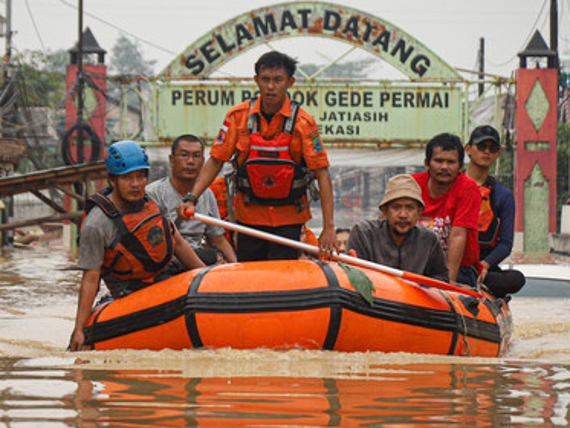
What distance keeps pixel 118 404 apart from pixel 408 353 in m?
2.74

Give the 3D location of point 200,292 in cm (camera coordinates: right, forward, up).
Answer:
(-50, 705, -47)

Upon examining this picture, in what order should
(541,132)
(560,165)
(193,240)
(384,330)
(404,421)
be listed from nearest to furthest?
1. (404,421)
2. (384,330)
3. (193,240)
4. (541,132)
5. (560,165)

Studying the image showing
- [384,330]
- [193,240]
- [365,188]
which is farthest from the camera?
[365,188]

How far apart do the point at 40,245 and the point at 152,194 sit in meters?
25.2

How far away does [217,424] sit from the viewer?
4396 millimetres

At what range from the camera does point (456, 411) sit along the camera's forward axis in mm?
4881

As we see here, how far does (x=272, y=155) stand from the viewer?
8.13m

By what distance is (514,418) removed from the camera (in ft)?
15.5

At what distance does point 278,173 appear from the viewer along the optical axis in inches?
322

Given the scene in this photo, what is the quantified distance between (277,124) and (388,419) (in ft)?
12.6

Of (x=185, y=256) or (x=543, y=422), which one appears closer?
(x=543, y=422)

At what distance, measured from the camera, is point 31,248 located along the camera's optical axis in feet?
101

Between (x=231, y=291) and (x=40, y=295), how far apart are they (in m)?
7.36

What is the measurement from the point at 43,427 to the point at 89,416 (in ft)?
0.98

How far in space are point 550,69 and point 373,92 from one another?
5.08 meters

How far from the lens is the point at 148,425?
437cm

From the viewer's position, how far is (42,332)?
959cm

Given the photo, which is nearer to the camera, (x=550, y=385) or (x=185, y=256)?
(x=550, y=385)

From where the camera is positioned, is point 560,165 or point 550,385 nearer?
point 550,385

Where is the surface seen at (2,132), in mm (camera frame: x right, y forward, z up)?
(-6081, 25206, 1762)

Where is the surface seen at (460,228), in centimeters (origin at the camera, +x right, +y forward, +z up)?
(119, 812, -10)

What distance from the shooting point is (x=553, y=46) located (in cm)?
3396
